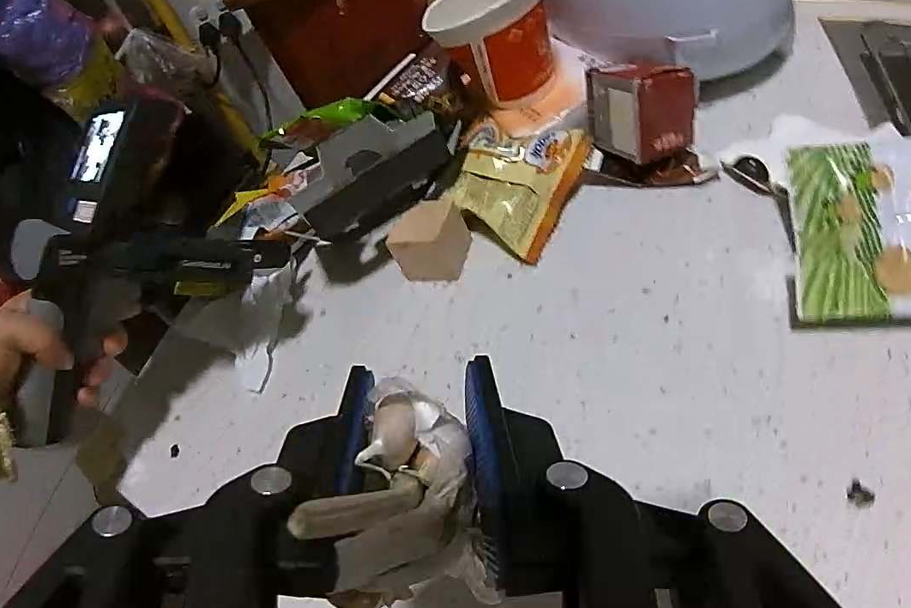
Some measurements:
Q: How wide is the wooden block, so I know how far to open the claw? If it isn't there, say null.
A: about 48 mm
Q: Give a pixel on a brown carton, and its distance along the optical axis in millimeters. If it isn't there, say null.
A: (644, 111), 279 mm
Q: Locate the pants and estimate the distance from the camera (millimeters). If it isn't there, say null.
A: null
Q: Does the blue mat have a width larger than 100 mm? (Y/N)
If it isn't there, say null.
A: null
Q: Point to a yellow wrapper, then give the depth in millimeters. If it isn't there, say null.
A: (528, 179), 306 mm
